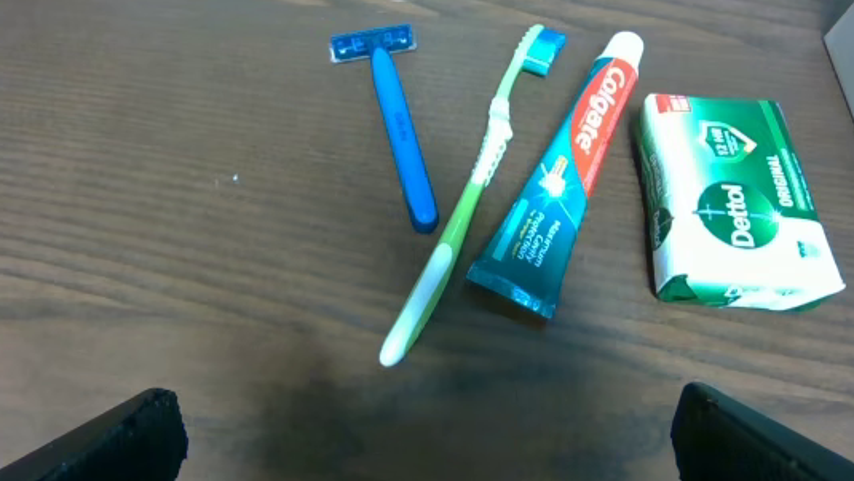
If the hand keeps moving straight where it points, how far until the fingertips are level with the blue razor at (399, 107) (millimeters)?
Close to 158 mm.
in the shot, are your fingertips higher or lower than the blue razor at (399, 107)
The fingertips are lower in the shot.
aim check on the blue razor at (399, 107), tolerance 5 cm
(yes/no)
yes
